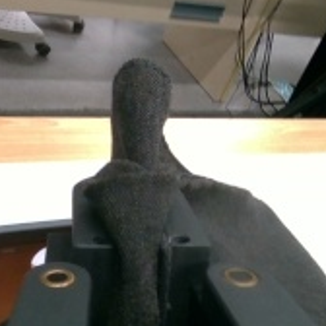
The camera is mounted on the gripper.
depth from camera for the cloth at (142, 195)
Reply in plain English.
It's about 95 mm away.
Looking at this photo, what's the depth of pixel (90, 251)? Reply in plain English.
Pixel (90, 251) sits about 81 mm away.
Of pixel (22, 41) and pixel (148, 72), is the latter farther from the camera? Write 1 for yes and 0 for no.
0
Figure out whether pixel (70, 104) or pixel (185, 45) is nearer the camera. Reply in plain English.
Pixel (70, 104) is closer to the camera.
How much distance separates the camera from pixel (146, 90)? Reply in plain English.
It's about 117 mm away.
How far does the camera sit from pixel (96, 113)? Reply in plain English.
1559 mm.
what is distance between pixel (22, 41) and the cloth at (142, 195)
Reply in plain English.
1769 mm or so.
